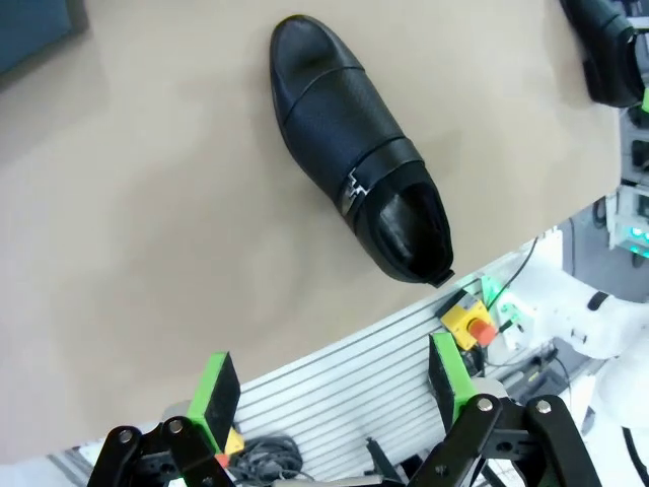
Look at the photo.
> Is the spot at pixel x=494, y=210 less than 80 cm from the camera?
Yes
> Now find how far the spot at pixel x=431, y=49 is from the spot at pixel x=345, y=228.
Looks like 22.1 cm.
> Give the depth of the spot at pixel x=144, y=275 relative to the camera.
I'd say 33.4 cm.
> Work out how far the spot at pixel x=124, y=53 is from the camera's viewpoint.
Approximately 26.3 cm.
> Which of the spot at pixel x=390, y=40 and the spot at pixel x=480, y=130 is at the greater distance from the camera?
It's the spot at pixel x=480, y=130.
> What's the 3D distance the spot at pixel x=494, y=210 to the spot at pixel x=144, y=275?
That's roughly 42.1 cm.
